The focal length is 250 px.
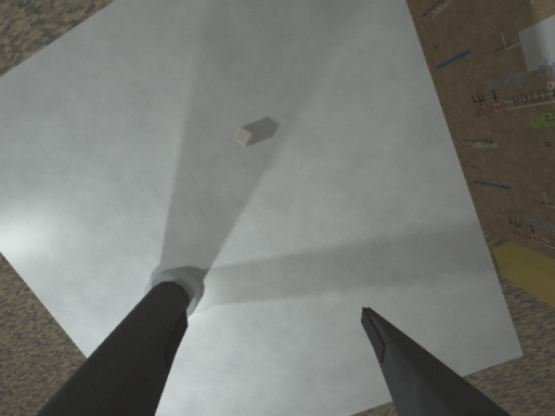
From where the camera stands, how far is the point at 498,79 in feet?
1.72

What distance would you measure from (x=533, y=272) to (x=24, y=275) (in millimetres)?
1814

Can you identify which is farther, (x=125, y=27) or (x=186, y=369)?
(x=186, y=369)

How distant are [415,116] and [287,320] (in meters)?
0.38

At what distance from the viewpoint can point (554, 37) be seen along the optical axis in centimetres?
39.9

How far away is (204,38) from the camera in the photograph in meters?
0.33

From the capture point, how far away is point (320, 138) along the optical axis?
0.36 metres

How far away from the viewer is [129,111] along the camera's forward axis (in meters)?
0.36

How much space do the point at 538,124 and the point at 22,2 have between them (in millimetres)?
1997

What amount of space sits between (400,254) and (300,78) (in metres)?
0.31

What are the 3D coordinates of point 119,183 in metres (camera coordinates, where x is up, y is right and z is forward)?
(0.038, -0.245, 0.385)

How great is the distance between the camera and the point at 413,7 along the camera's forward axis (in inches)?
25.74

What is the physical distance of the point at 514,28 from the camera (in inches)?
17.66

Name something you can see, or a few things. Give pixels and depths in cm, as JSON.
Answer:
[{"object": "block", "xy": [243, 135], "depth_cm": 34.4}]

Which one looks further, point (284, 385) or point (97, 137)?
point (284, 385)

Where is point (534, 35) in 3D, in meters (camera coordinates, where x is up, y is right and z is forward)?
(0.296, 0.440, 0.423)

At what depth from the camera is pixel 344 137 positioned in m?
0.36

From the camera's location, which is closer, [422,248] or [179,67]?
[179,67]
